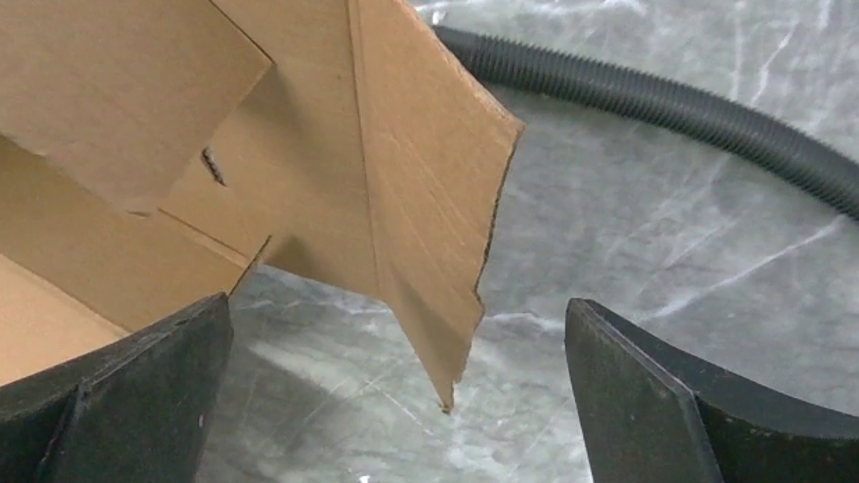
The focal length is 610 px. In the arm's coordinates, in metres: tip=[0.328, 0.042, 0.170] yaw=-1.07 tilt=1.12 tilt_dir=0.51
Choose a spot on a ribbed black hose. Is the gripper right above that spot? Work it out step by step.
Ribbed black hose: pixel (726, 135)
Where the gripper would land: (419, 352)
Gap right in the picture ≈ 0.159 m
Gap up in the picture ≈ 0.108 m
Picture right, in the arm's axes = (cos(yaw), sin(yaw)) = (cos(-1.07), sin(-1.07)) = (0.480, -0.877)
Picture up, in the arm's axes = (-sin(yaw), cos(yaw)) = (0.877, 0.480)
Move = gap right × picture right + gap up × picture up = 0.159 × (0.480, -0.877) + 0.108 × (0.877, 0.480) = (0.171, -0.088) m
Goal = tip + move = (0.328, 0.042) + (0.171, -0.088) = (0.499, -0.046) m
Distance to move = √(0.171² + (-0.088)²) = 0.192 m
Lined up (within 0.02 m)? 0.192 ≥ 0.02, so no
